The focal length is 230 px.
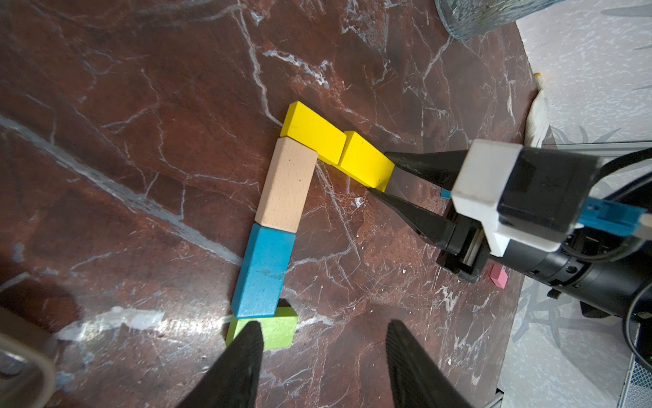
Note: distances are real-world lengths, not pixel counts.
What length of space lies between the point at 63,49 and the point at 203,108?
0.191ft

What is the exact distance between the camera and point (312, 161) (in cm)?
17.1

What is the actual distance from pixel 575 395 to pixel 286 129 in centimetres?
98.2

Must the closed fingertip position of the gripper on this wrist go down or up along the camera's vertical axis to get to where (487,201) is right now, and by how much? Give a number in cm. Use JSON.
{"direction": "up", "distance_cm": 5.1}

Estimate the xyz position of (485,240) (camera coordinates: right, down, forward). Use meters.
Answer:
(0.119, 0.026, 0.169)

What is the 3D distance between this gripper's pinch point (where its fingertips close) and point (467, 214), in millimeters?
93

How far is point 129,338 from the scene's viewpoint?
132 millimetres

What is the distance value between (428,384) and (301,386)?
19.7cm

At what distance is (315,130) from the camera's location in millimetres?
171

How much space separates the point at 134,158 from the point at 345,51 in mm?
169

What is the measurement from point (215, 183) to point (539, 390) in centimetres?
99.9

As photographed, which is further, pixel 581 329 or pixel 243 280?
pixel 581 329

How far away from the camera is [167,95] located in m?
0.127

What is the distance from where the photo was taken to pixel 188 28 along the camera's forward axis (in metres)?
0.128

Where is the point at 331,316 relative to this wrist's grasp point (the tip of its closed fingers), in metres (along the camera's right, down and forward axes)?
(0.007, 0.054, 0.130)

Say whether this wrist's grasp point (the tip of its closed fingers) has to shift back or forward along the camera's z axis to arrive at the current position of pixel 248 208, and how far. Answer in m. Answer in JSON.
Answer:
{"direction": "forward", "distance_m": 0.066}

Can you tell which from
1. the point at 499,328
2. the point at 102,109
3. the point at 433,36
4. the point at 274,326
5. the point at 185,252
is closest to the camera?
the point at 102,109

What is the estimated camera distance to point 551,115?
618 mm

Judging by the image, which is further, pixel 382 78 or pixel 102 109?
pixel 382 78

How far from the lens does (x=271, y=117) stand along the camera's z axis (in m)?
0.162

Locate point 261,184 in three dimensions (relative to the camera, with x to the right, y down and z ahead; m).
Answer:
(-0.046, -0.012, 0.165)

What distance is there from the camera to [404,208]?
0.196 meters

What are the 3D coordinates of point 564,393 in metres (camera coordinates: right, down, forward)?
(0.654, 0.486, 0.622)

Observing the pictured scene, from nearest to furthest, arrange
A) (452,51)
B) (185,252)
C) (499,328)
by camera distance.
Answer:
(185,252), (452,51), (499,328)

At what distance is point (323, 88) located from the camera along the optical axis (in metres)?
0.184

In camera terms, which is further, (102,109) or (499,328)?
(499,328)
